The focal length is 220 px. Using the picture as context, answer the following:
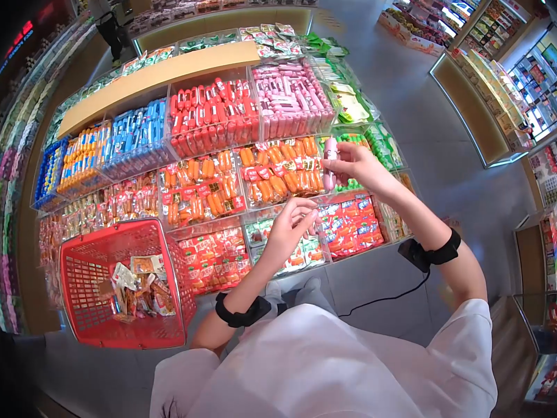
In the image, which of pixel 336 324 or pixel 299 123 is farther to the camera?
pixel 299 123

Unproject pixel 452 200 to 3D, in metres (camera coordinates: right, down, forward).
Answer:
(1.786, -0.091, 1.673)

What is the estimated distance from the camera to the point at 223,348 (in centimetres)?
32.6

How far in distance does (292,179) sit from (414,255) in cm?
43.5

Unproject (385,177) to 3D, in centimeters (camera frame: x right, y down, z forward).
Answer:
(14.5, -4.4, 26.6)

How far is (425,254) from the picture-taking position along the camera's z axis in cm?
27.1

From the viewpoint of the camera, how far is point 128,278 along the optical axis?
642 millimetres

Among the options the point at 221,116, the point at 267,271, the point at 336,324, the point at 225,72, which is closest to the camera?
the point at 267,271

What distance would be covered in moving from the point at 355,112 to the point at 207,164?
1.910 feet

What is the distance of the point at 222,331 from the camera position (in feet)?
1.034

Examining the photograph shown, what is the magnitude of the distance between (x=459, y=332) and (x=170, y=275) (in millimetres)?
562

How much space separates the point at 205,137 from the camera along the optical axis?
569mm

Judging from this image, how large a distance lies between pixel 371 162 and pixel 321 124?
0.405 meters

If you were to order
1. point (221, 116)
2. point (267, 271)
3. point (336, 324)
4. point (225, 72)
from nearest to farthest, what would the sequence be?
point (267, 271) → point (336, 324) → point (221, 116) → point (225, 72)

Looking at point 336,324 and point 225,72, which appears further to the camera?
point 225,72

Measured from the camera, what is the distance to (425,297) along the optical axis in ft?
2.472

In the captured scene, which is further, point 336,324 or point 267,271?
point 336,324

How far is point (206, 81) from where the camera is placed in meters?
0.600

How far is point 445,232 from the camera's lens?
23.9cm

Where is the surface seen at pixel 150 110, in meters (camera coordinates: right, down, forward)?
(-0.437, -0.328, 0.574)

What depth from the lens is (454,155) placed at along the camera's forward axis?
5.644 feet

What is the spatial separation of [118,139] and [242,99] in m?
0.445

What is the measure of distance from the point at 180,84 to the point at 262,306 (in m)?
0.709
